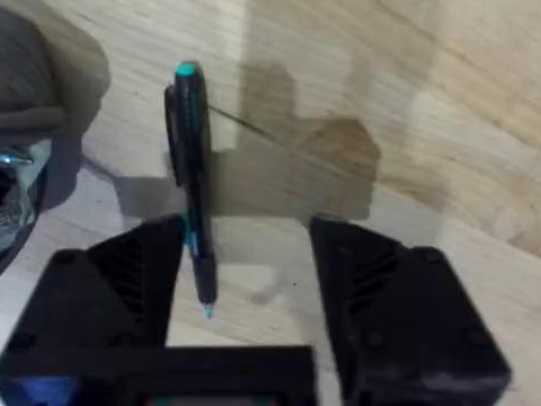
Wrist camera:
(1) Would you say the black pen seen at [191, 181] is behind point [276, 287], depth-wise, from the camera's view?
Solution: Nope
(2) How far off is point [98, 181] from whoever took this picture (inches)?
Solution: Point [98, 181] sits about 7.6 inches away.
(3) From the camera, how far is point [27, 206] (inches)?
Solution: Approximately 6.3 inches.
(4) does point [139, 117] sit further than 20 inches away from the lens
Solution: Nope
(5) Camera-to-point [198, 155] range (inches)?
Solution: Depth: 7.0 inches.
(6) Let me know the depth of point [184, 33]. In inches, please.
Solution: It's roughly 6.2 inches from the lens.
(7) In this image, is point [464, 120] over 10 inches away from the camera?
Solution: Nope
